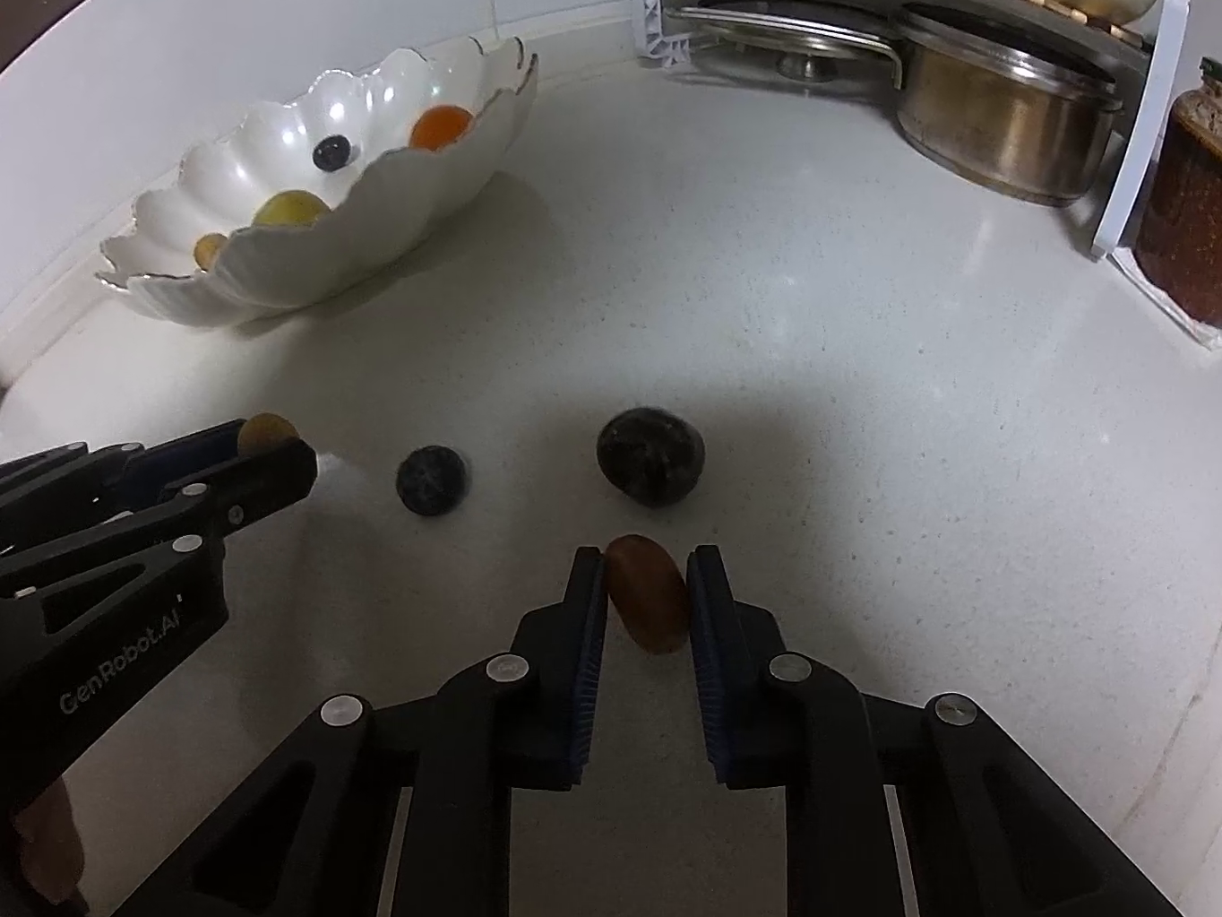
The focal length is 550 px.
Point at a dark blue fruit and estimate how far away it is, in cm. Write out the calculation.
Location: (649, 450)
Endpoints: (606, 425), (695, 484)
Apparent size = sqrt((695 - 606)^2 + (484 - 425)^2) = 107 px
Real size ≈ 3.0 cm
Distance = focal length * real size / apparent size = 550 * 3.0 / 107 = 15.4 cm
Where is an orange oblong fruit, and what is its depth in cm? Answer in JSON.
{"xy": [441, 126], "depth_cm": 25.3}
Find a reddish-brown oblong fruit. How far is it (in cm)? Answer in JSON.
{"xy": [645, 583], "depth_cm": 11.9}
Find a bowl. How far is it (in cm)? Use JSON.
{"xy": [386, 192], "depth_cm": 18.5}
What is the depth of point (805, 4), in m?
0.429
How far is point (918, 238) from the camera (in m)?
0.242
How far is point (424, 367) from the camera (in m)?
0.202
